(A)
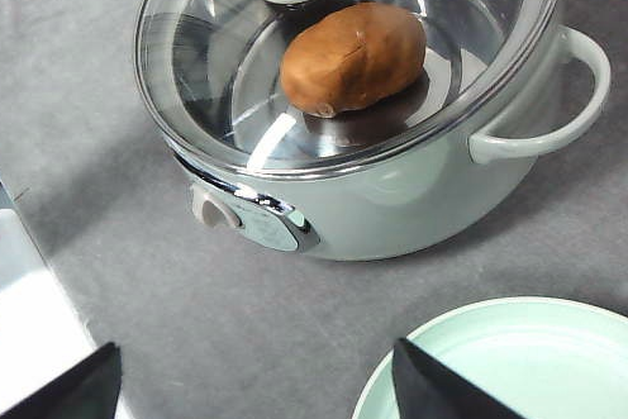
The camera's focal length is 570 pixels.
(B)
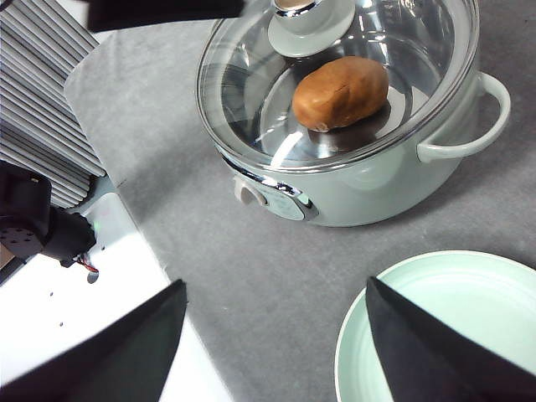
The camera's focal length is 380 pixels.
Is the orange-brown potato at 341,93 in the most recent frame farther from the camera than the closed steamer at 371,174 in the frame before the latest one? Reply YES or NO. YES.
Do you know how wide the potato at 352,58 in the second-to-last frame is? 63 millimetres.
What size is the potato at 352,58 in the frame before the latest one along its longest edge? 94 millimetres.
